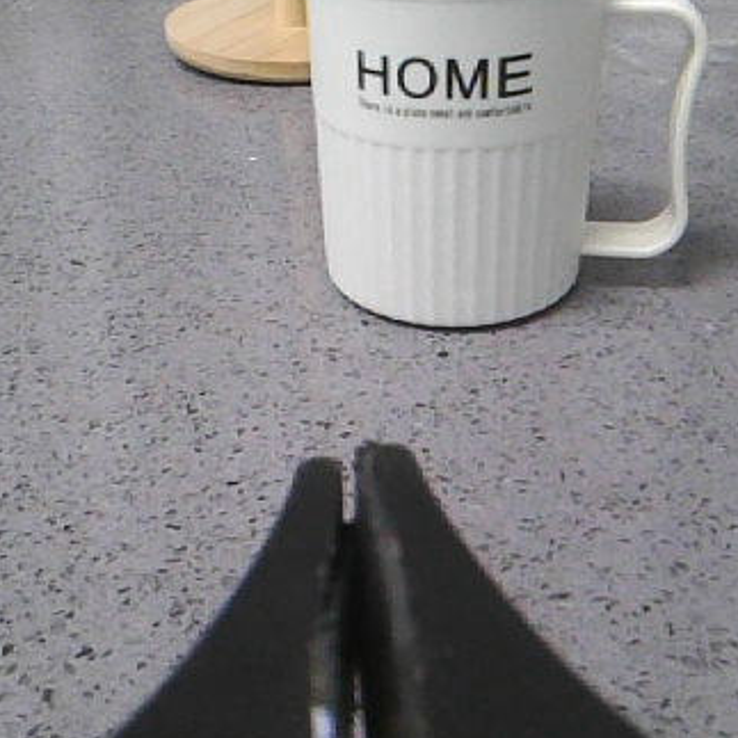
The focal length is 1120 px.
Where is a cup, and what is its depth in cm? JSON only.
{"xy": [458, 28], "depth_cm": 26.4}
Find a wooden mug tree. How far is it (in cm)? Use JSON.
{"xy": [238, 33], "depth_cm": 53.9}
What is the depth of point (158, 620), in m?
0.215
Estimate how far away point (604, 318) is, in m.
0.314
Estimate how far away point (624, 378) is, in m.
0.285
